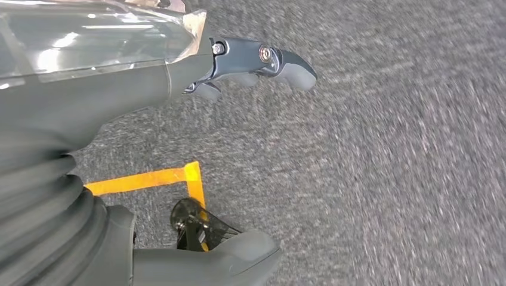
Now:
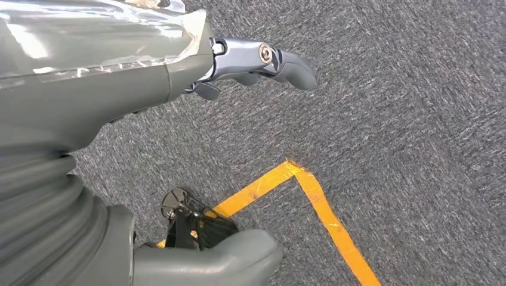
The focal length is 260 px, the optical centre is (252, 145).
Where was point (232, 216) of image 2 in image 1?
hidden
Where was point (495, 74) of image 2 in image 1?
out of view
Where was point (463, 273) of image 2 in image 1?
out of view
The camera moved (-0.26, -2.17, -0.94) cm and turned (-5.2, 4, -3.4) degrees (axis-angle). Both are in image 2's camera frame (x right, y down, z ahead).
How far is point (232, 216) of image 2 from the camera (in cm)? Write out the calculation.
Same point in image 1: hidden, so can't triangulate
Depth by eye ≈ 66.9 cm
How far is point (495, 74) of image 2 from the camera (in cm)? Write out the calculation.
Same point in image 1: out of view, so can't triangulate
Depth by eye ≈ 56.6 cm
